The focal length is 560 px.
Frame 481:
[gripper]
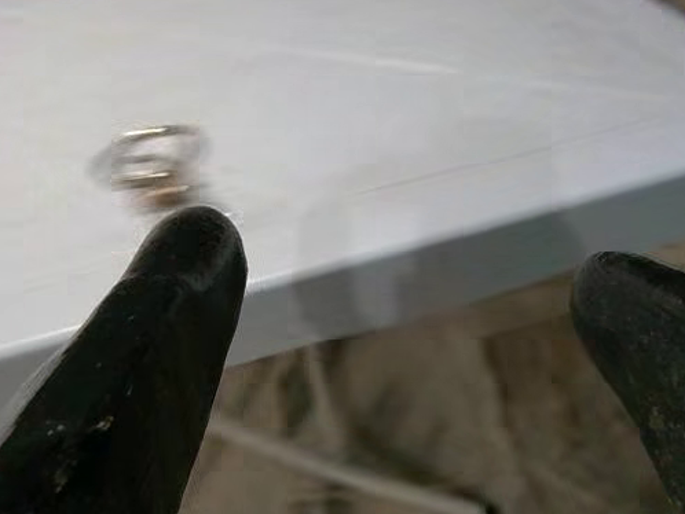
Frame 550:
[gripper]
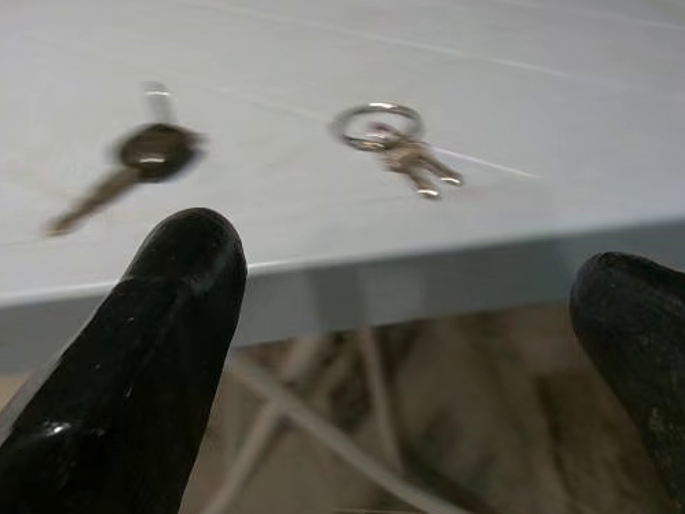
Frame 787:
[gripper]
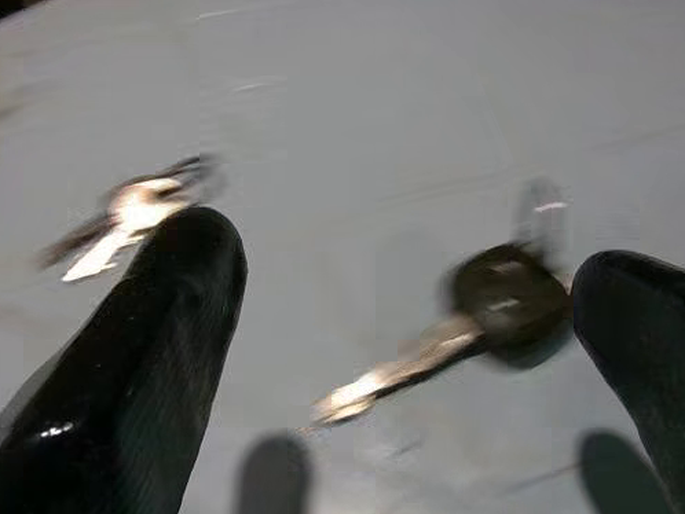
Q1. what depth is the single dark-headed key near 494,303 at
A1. Somewhere near 6.2 inches.

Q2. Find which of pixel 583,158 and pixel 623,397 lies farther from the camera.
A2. Pixel 583,158 is the farther one.

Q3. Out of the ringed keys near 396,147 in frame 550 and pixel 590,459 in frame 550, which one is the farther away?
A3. Pixel 590,459 in frame 550.

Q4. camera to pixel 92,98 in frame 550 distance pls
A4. About 13.3 inches from the camera.

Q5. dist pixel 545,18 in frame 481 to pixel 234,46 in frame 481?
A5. Just about 7.2 inches.

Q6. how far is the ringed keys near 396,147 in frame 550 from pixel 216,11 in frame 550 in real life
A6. That's roughly 10.5 inches.

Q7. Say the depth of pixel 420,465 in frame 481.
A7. The depth is 34.6 inches.

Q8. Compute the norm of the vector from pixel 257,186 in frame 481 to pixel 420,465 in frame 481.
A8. My estimate is 29.6 inches.

